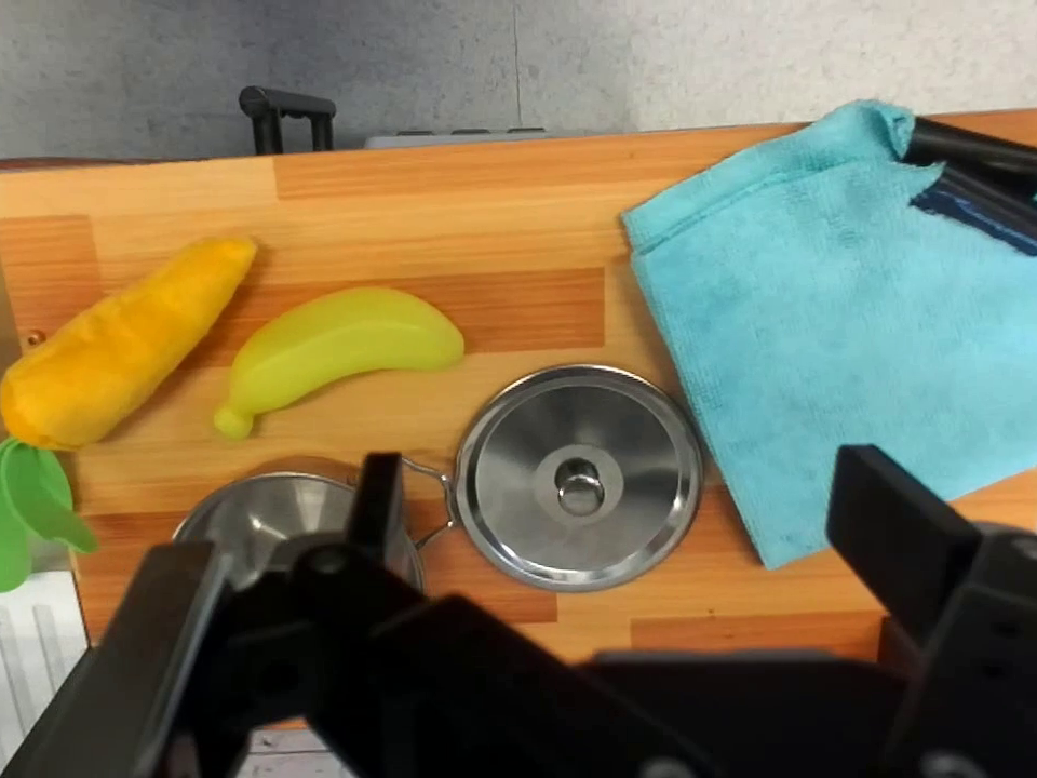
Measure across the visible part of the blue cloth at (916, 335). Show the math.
Real span ≈ 13.9 cm
Edge pixels: (827, 116), (979, 488)
Span in the image = sqrt((979 - 827)^2 + (488 - 116)^2) = 402 px
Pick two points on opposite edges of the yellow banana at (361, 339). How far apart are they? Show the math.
Real span ≈ 8.1 cm
Edge pixels: (228, 386), (441, 312)
Span in the image = sqrt((441 - 228)^2 + (386 - 312)^2) = 225 px
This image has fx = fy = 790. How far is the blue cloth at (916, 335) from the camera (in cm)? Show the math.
Depth = focal length * real span / span in the image = 790 * 13.9 / 402 = 27.3 cm
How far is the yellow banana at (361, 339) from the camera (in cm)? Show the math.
Depth = focal length * real span / span in the image = 790 * 8.1 / 225 = 28.4 cm
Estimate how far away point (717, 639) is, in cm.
33.4
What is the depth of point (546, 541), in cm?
32.0
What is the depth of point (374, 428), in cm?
31.4
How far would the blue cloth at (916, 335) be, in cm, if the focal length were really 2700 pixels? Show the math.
Depth = focal length * real span / span in the image = 2700 * 13.9 / 402 = 93.4 cm
